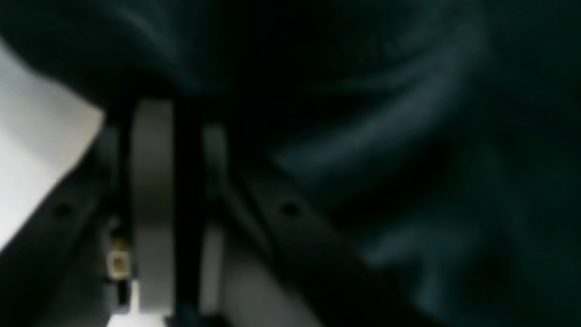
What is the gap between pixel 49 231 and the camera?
7.3cm

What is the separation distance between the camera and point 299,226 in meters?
0.08

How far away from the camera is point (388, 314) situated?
66mm

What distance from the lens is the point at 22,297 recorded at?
59 mm
